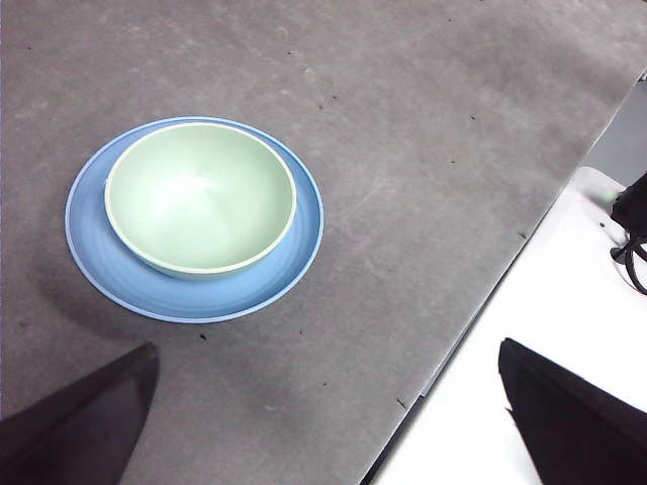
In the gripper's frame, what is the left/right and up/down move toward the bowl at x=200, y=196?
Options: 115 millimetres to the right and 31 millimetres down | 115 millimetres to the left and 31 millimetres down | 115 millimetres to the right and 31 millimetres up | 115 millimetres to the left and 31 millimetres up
115 millimetres to the left and 31 millimetres down
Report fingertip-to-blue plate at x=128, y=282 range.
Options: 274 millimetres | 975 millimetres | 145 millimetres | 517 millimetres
274 millimetres
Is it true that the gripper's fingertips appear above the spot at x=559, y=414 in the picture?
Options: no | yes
yes
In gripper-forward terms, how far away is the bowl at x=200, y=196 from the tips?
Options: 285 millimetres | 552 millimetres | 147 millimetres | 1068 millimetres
285 millimetres
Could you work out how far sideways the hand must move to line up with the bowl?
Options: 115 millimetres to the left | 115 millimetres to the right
115 millimetres to the left
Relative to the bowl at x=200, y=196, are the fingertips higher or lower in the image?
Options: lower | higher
lower
